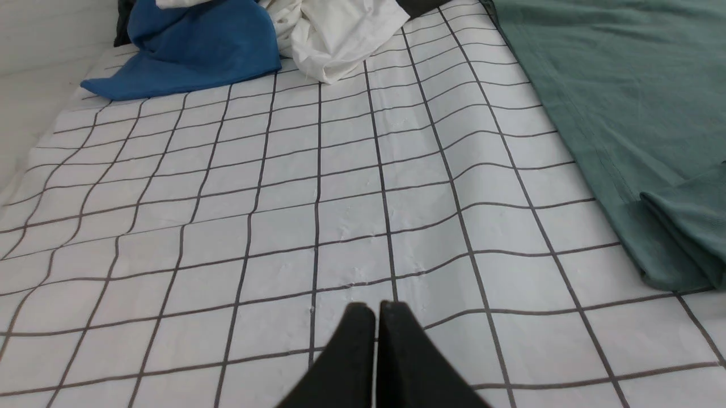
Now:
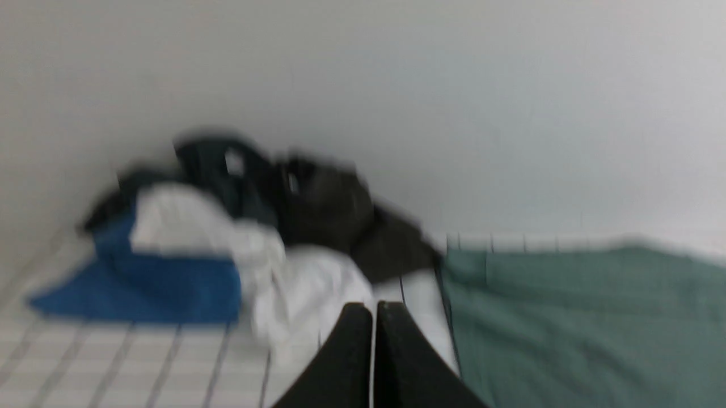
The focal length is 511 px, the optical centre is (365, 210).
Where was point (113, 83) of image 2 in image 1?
out of view
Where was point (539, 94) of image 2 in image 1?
out of view
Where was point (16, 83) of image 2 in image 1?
out of view
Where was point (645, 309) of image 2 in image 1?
out of view
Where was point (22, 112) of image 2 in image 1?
out of view
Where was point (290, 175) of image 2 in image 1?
out of view
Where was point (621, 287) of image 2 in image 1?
out of view
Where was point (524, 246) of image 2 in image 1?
out of view
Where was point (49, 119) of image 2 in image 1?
out of view
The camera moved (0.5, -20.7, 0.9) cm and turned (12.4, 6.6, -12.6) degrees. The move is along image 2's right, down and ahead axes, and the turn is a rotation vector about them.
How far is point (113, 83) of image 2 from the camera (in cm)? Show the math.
In image 1: out of view, so can't triangulate
Depth by eye ≈ 61.4 cm
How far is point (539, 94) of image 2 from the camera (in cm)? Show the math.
In image 1: out of view, so can't triangulate
Depth by eye ≈ 66.7 cm
